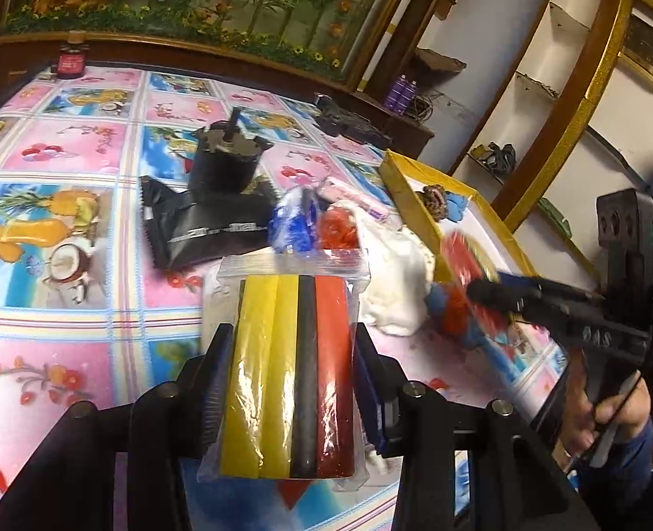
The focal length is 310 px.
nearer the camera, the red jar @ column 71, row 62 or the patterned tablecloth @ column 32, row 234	The patterned tablecloth.
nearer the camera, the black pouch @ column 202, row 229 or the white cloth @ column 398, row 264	The black pouch.
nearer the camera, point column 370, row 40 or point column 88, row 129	Point column 88, row 129.
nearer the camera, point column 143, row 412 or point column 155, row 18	Point column 143, row 412.
